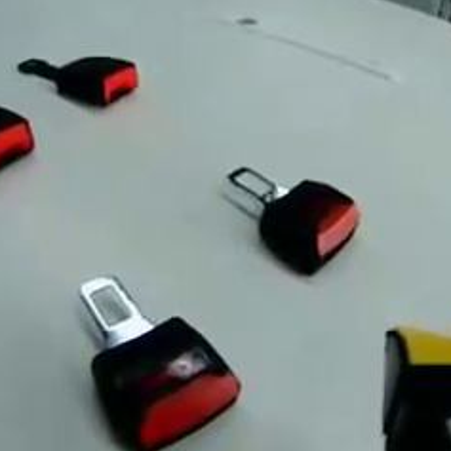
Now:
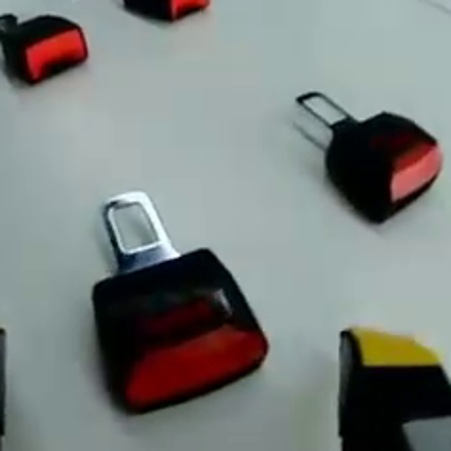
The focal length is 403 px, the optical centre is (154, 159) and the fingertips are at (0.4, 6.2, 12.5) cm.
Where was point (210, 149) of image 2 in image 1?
[156, 229]
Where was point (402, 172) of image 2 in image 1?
[326, 231]
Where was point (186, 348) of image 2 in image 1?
[176, 398]
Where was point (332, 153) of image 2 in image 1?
[263, 221]
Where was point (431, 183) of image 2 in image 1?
[351, 235]
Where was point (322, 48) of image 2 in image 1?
[243, 119]
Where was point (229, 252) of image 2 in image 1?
[190, 317]
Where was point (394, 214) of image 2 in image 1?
[322, 266]
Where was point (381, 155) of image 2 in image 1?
[307, 220]
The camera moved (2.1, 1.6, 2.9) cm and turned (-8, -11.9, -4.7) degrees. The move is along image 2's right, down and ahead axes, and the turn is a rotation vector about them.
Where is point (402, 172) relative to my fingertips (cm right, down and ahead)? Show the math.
Same point in image 1: (326, 231)
Lens distortion: too large to triangulate
Depth by eye ≈ 15.3 cm
Right of the camera ≈ 10.9 cm
Down from the camera ≈ 0.6 cm
Offset = (right, down, depth) - fingertips = (10.9, 0.6, 15.3) - (0.4, 6.2, 12.5) = (10.5, -5.6, 2.8) cm
Would closing now pinch that exact spot? no
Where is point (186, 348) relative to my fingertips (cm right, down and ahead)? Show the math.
Same point in image 1: (176, 398)
Lens distortion: large, but it has little effect on this depth
Without the rotation = (176, 398) rotated by (8, 11.9, 4.7) degrees = (241, 337)
Disparity in x = 241 - 186 = 55 px
Pixels from centre = 241 - 154 = 87 px
Depth = (focal length × move right - pixels from centre × move ahead) / disparity = (403 × 2.1 - 87 × 2.9) / 55 = (846.3 - 252.3) / 55 = 594 / 55 = 10.8 cm
Right of the camera ≈ 0.9 cm
Down from the camera ≈ 5.5 cm
Offset = (right, down, depth) - fingertips = (0.9, 5.5, 10.8) - (0.4, 6.2, 12.5) = (0.5, -0.7, -1.7) cm
Would closing now pinch that exact spot? yes
